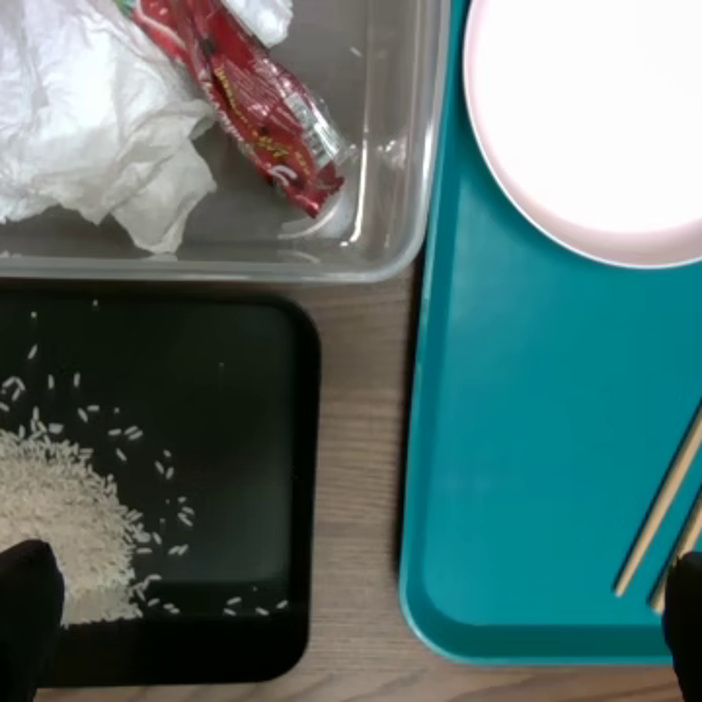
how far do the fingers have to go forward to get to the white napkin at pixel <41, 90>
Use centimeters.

~18.7 cm

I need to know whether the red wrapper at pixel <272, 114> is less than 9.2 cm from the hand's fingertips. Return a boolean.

false

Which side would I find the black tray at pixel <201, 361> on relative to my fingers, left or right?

left

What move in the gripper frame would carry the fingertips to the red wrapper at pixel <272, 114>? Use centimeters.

left by 4.0 cm, up by 4.5 cm, forward by 21.5 cm

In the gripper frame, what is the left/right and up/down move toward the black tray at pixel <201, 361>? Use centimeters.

left by 8.1 cm, down by 6.8 cm

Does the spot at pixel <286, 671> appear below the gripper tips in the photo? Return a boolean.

true

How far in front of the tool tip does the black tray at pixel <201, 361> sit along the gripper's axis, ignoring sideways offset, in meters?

~0.207 m

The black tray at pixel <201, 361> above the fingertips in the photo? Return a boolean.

true

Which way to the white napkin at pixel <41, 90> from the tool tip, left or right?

left

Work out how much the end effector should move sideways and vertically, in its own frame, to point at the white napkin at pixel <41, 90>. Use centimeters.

left by 12.3 cm, up by 5.7 cm

